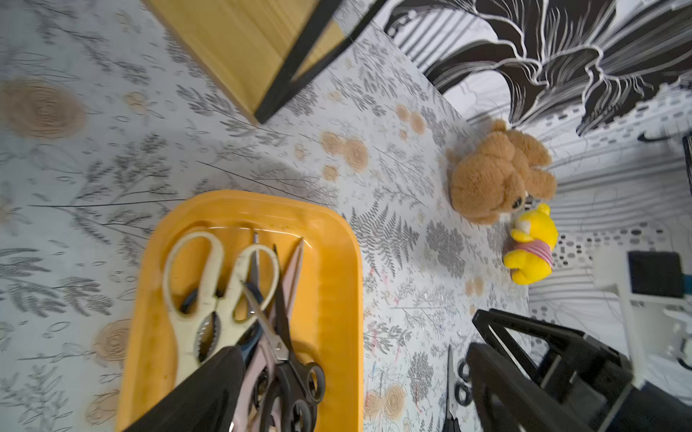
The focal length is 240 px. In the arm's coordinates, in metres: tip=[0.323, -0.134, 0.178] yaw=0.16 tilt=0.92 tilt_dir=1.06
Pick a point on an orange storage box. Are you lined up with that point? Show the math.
Orange storage box: at (234, 213)
Spot straight below the gripper: (237, 309)
Gap right in the image ≈ -0.014 m
Gap up in the image ≈ 0.075 m
Image right, in the arm's axes = (cos(yaw), sin(yaw)) = (cos(0.16), sin(0.16)) = (0.987, 0.159)
Image up, in the arm's axes = (-sin(yaw), cos(yaw)) = (-0.159, 0.987)
Move = gap right × image right + gap up × image up = -0.014 × (0.987, 0.159) + 0.075 × (-0.159, 0.987) = (-0.026, 0.072) m
New position = tip + move = (0.323, -0.134) + (-0.026, 0.072) = (0.297, -0.062) m
Distance to move = √((-0.026)² + 0.072²) = 0.077 m
Lined up (within 0.02 m)? 0.077 ≥ 0.02, so no
